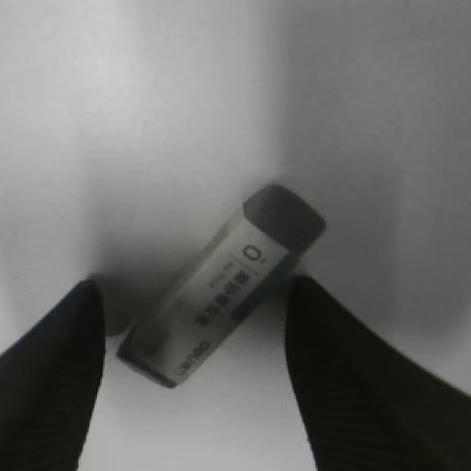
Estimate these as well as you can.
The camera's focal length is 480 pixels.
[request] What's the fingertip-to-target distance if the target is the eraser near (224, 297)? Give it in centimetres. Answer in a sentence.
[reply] The straight-line distance between the gripper tips and the eraser near (224, 297) is 1.3 centimetres.
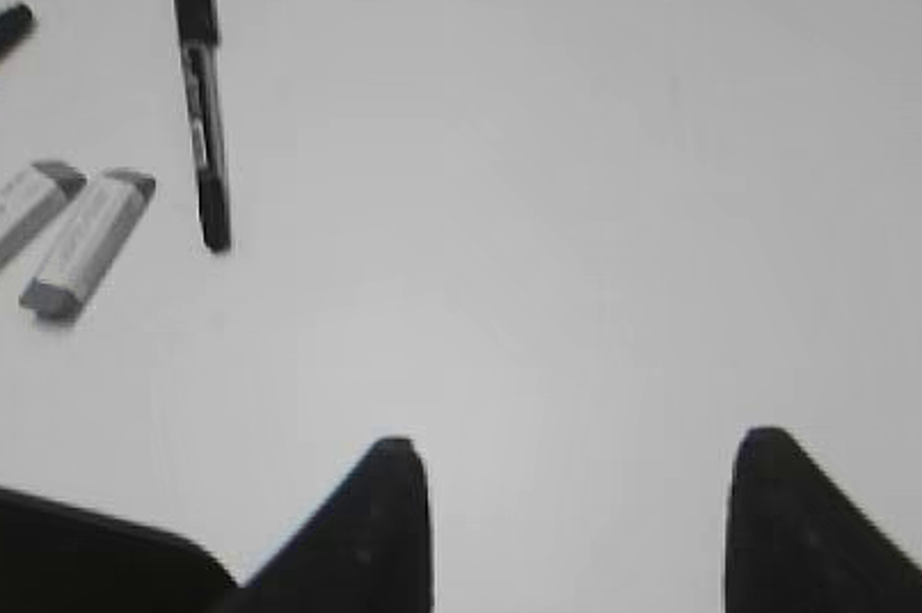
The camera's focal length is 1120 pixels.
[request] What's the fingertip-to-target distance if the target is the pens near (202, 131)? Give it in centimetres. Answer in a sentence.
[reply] The straight-line distance between the gripper tips and the pens near (202, 131) is 33.3 centimetres.
